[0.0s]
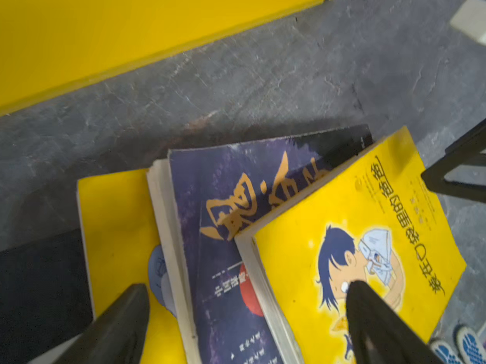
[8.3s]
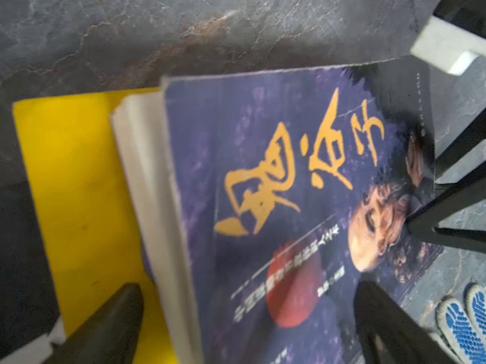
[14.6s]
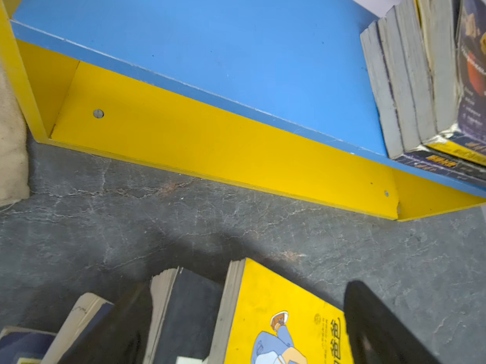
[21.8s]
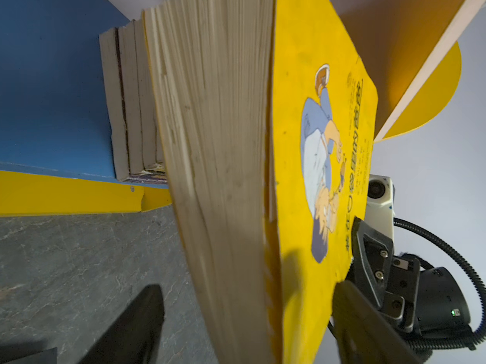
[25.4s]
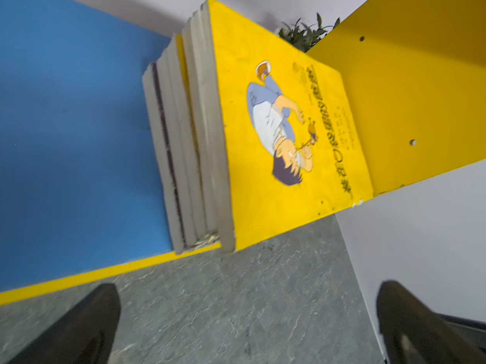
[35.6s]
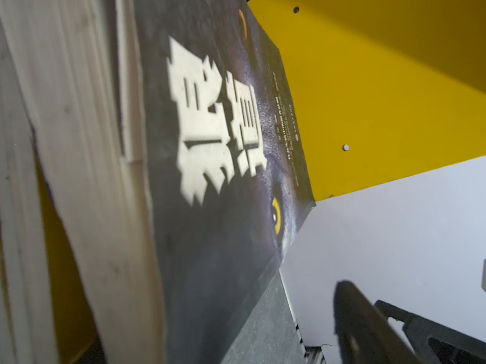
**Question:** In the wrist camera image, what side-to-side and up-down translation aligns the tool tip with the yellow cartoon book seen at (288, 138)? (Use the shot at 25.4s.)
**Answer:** 0.039 metres right; 0.003 metres up

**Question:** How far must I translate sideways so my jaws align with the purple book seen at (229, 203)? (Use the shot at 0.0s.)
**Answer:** 0.007 metres left

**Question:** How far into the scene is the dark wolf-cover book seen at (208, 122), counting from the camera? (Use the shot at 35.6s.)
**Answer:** 0.097 metres

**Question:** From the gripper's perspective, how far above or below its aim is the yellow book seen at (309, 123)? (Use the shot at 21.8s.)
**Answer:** 0.051 metres up

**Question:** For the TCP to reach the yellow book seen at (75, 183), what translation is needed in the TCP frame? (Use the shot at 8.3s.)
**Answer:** 0.055 metres left; 0.039 metres up; 0.013 metres forward

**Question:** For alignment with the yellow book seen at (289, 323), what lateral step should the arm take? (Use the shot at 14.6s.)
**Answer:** 0.045 metres right

